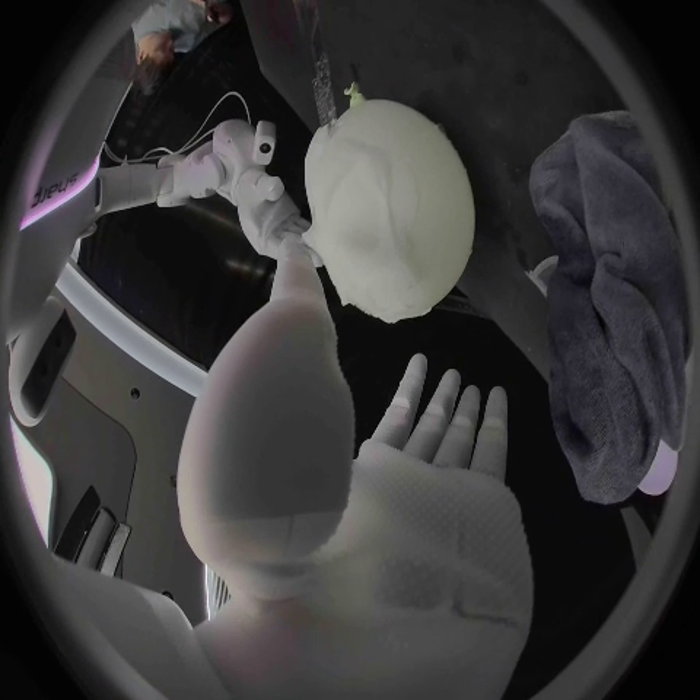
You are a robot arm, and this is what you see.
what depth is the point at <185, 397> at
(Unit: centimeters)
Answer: 113.9
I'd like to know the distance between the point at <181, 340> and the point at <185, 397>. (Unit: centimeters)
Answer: 35.4
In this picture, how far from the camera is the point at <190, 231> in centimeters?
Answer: 83.5
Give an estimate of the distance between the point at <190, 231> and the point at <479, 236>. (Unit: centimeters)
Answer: 134.1
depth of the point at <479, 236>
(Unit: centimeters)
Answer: 18.3
